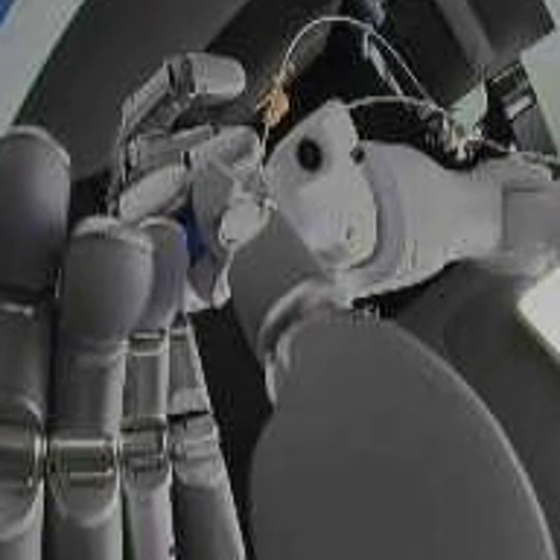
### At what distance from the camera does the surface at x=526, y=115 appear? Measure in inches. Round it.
approx. 115 inches

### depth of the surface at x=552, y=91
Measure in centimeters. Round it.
approx. 279 centimeters

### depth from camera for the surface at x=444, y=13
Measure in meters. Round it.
approx. 1.08 meters

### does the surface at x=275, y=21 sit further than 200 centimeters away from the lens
nope

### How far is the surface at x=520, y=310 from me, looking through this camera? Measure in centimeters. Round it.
approx. 230 centimeters

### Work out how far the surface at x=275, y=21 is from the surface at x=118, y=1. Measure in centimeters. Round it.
approx. 107 centimeters

